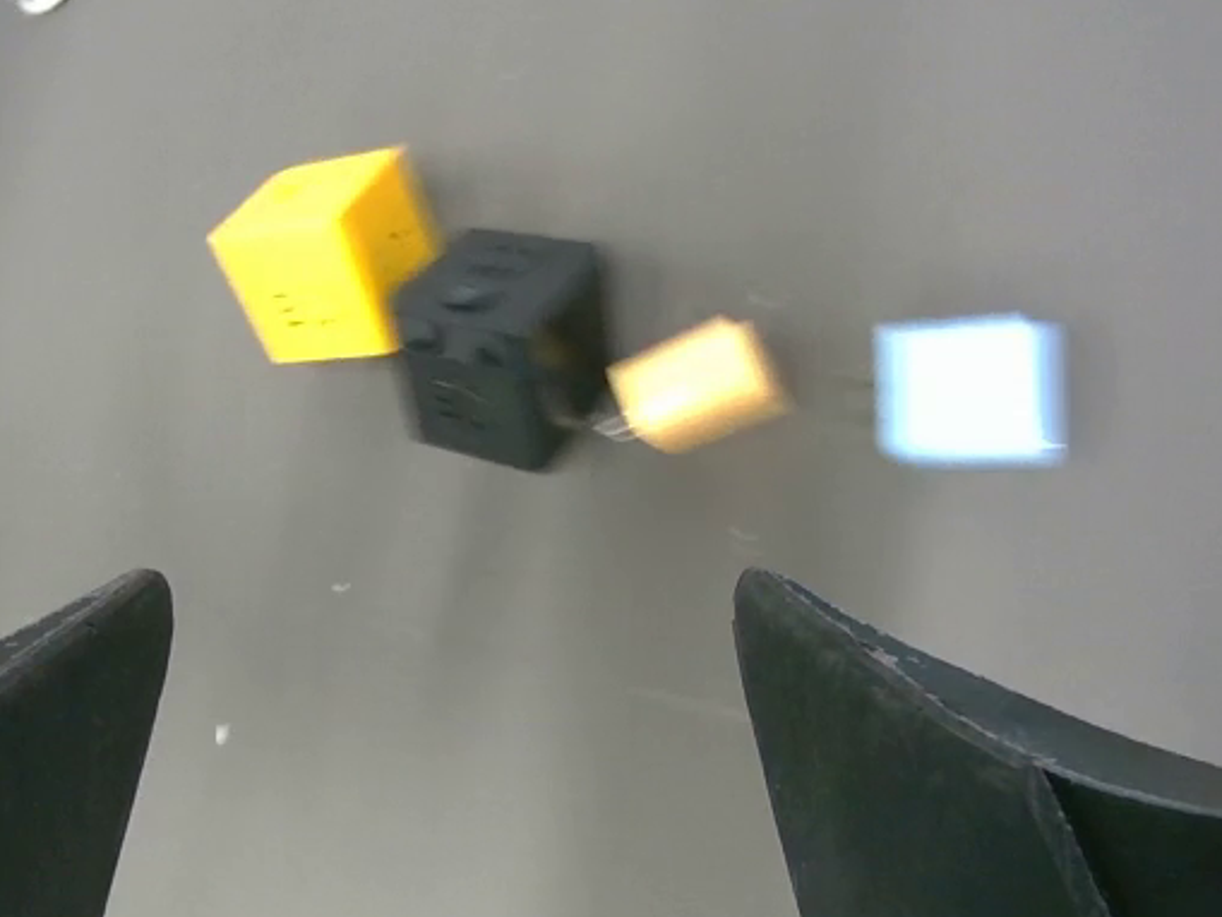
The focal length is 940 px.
Q1. What horizontal direction, left or right, takes the yellow cube socket at 318,250 to the black cube socket at 505,339 in this picture?
A1. right

Q2. Is the yellow cube socket at 318,250 slimmer than 170 millimeters? (yes/no)
A2. yes

Q3. Check this for me: is the black cube socket at 505,339 narrower than 34 millimeters? (yes/no)
A3. no

